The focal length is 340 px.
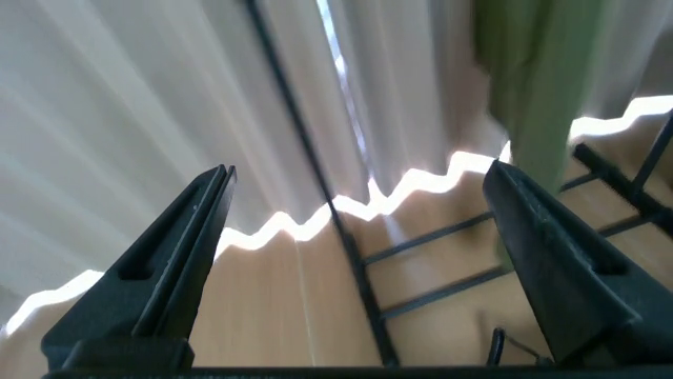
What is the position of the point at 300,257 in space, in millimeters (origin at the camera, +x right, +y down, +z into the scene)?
(-95, 195, 988)

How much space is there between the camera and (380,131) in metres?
0.858

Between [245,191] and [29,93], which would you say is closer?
[29,93]

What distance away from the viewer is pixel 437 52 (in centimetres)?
73.7

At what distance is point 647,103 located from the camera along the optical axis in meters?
0.905

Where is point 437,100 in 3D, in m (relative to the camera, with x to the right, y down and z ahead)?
(0.252, -0.214, 0.823)

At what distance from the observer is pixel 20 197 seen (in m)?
0.764

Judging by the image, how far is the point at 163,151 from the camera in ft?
2.456

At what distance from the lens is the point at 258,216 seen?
95.7 cm

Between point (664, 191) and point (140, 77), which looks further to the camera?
point (664, 191)

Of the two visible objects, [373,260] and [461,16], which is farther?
[373,260]

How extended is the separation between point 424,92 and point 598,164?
20.73 inches

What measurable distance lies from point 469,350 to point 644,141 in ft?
2.466

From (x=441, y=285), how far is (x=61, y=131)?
2.924ft

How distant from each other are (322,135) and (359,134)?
10.0 centimetres

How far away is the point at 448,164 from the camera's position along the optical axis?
0.993 meters

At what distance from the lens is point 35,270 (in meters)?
0.931

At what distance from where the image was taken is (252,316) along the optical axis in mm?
910

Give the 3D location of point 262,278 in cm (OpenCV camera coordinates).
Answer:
(-20.2, 25.4, 97.9)

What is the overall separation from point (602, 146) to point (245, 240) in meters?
1.047

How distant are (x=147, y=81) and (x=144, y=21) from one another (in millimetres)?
110
